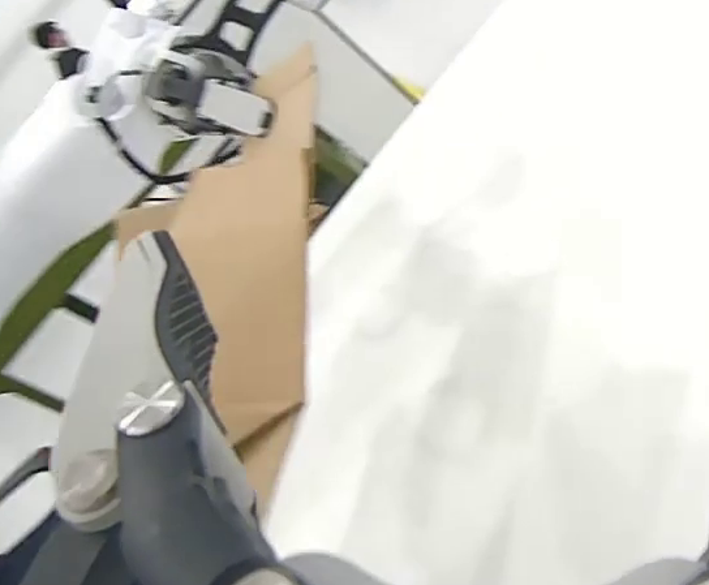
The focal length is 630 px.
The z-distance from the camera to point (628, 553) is 27 cm.
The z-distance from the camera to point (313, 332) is 64 cm.
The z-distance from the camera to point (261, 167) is 34 cm.
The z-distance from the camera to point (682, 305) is 30 cm.
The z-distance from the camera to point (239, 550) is 7 cm.
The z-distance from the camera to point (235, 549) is 8 cm.
